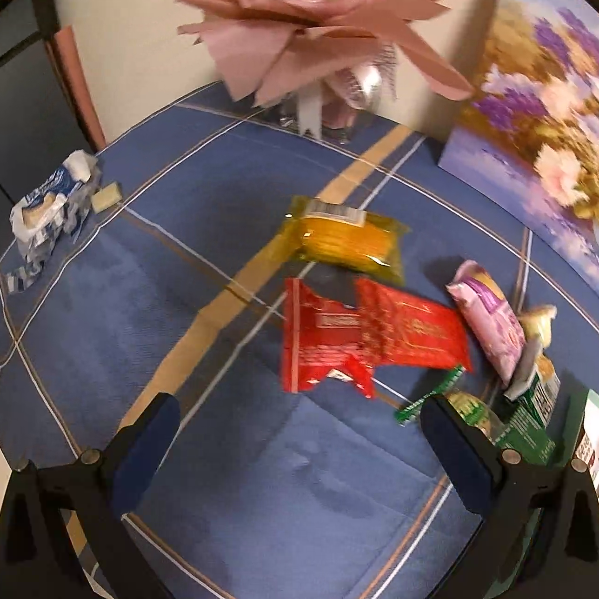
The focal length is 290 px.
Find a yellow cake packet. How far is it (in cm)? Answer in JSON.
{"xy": [336, 234], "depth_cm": 21.7}
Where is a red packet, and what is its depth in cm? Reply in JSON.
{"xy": [406, 329], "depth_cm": 18.0}
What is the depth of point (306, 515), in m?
0.165
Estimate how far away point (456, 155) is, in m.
0.290
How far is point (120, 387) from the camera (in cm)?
19.9
